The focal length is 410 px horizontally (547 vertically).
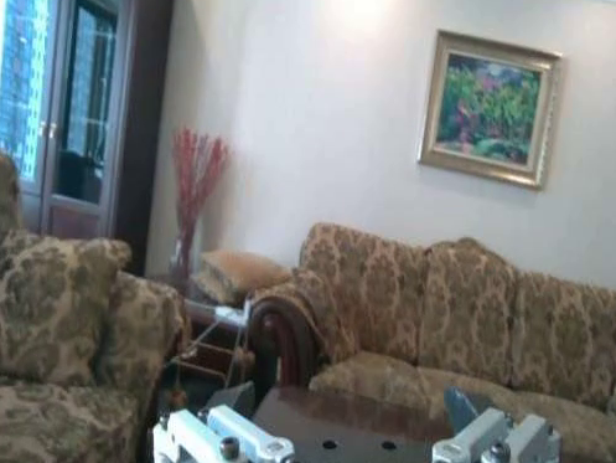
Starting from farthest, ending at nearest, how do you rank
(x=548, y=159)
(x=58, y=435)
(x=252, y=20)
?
(x=252, y=20) → (x=548, y=159) → (x=58, y=435)

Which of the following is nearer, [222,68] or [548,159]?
[548,159]

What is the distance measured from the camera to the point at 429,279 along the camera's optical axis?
2402mm

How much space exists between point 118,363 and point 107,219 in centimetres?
142.5

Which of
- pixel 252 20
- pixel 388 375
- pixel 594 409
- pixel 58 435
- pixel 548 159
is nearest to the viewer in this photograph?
pixel 58 435

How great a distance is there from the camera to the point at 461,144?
2672mm

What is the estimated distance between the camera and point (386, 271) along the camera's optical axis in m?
2.41

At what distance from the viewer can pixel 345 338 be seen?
2.05 meters

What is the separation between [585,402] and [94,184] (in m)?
3.08

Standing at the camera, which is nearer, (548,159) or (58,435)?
(58,435)

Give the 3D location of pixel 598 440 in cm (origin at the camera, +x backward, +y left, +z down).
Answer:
(-166.3, -127.5, 68.5)

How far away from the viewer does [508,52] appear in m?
2.62

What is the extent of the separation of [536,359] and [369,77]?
1.69 m

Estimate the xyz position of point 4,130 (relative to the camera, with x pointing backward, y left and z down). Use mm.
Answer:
(-2701, 1931, -475)

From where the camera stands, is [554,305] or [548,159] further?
[548,159]

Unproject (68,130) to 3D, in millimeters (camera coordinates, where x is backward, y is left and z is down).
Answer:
(-2651, 1503, -471)

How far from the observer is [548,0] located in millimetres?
2616

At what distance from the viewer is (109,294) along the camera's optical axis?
1.38 meters

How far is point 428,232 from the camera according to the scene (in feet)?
8.81

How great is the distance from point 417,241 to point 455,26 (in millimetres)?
1099

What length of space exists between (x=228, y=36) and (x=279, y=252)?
3.889ft

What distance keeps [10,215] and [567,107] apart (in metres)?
3.01

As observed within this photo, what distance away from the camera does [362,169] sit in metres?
2.76
